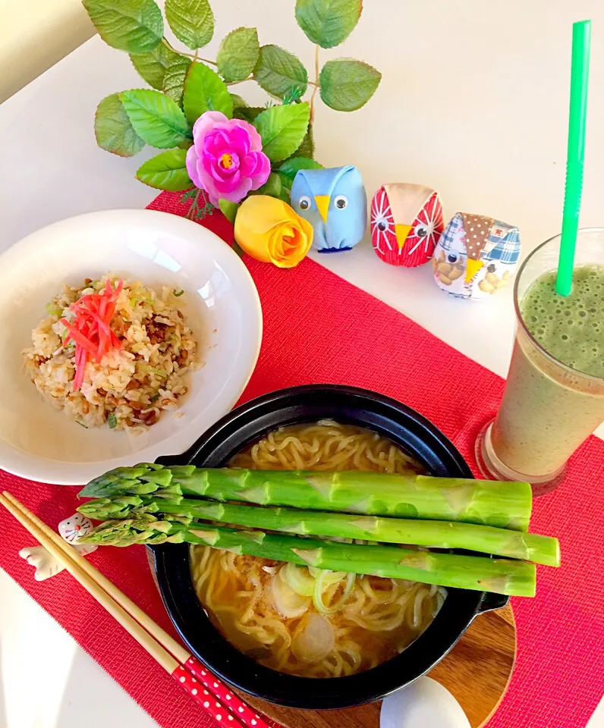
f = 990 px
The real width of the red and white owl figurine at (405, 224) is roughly 46 mm.
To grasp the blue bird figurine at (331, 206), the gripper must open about 56 mm.
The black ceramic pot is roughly 179 mm across.
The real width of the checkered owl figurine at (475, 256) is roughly 51 mm.
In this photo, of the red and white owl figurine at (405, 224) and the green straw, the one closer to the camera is the green straw.
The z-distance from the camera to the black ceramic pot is 534 mm.
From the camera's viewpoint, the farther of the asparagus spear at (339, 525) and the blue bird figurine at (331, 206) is the blue bird figurine.
